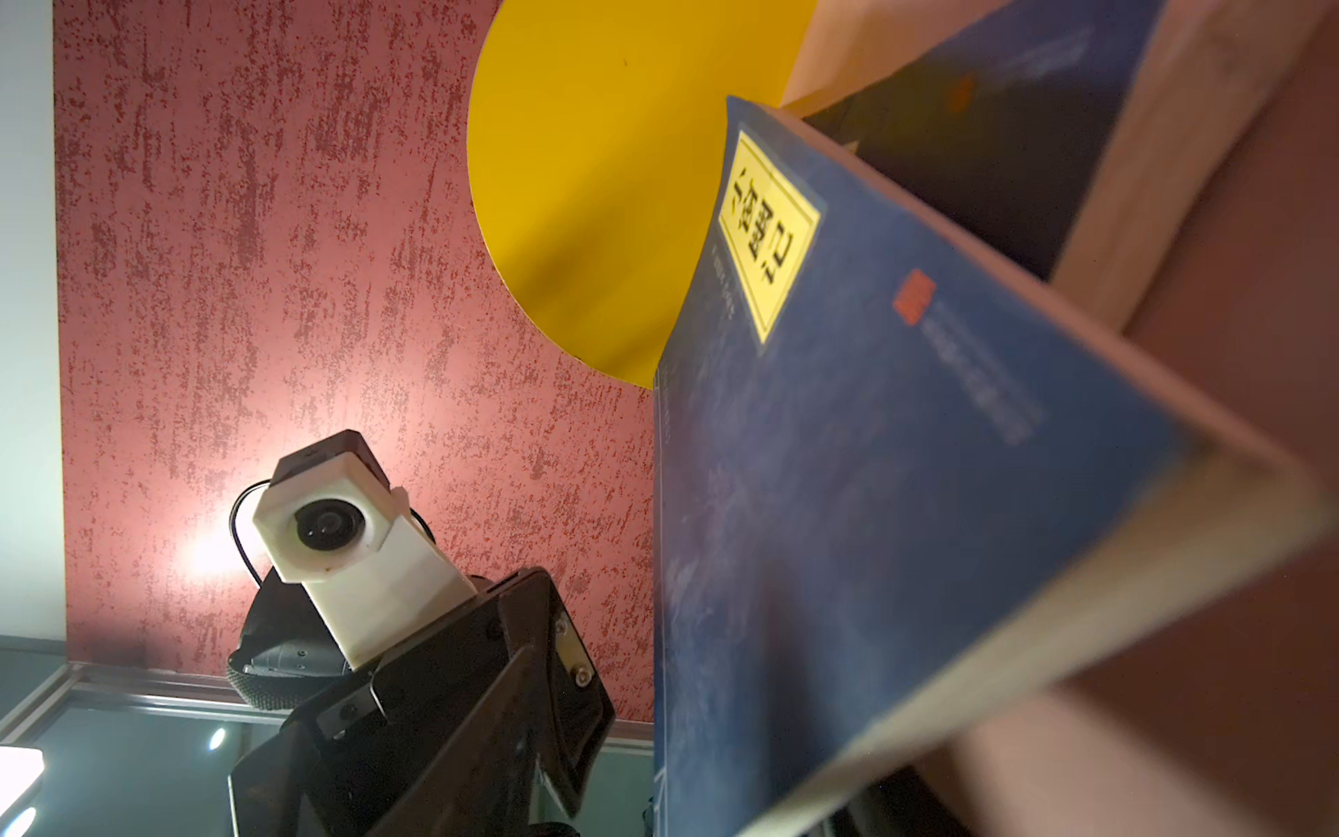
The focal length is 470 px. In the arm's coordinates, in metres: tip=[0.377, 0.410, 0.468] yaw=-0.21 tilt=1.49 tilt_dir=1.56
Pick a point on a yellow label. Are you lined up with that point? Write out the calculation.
Yellow label: pixel (769, 219)
Where the gripper would land if lowered vertically: (704, 686)
Offset right in the image ~ 0.063 m
Offset up in the image ~ 0.084 m
Image right, in the arm's axes = (cos(yaw), sin(yaw)) = (cos(-0.21), sin(-0.21)) = (0.978, -0.208)
Image up, in the arm's axes = (-sin(yaw), cos(yaw)) = (0.208, 0.978)
Move = offset right * image right + offset up * image up = 0.063 * (0.978, -0.208) + 0.084 * (0.208, 0.978) = (0.079, 0.069) m
Goal = tip + move = (0.377, 0.410) + (0.079, 0.069) = (0.456, 0.479) m
Length of the move = sqrt(0.079**2 + 0.069**2) = 0.105 m
Lined up (within 0.02 m)? 0.105 >= 0.02, so no
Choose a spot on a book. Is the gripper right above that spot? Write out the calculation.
Book: pixel (959, 420)
Where the gripper would land if lowered vertically: (704, 686)
Offset right in the image ~ 0.073 m
Offset up in the image ~ -0.003 m
Image right, in the arm's axes = (cos(yaw), sin(yaw)) = (cos(-0.21), sin(-0.21)) = (0.978, -0.208)
Image up, in the arm's axes = (-sin(yaw), cos(yaw)) = (0.208, 0.978)
Move = offset right * image right + offset up * image up = 0.073 * (0.978, -0.208) + (-0.003) * (0.208, 0.978) = (0.071, -0.018) m
Goal = tip + move = (0.377, 0.410) + (0.071, -0.018) = (0.448, 0.392) m
Length of the move = sqrt(0.071**2 + (-0.018)**2) = 0.073 m
Lined up (within 0.02 m)? 0.073 >= 0.02, so no
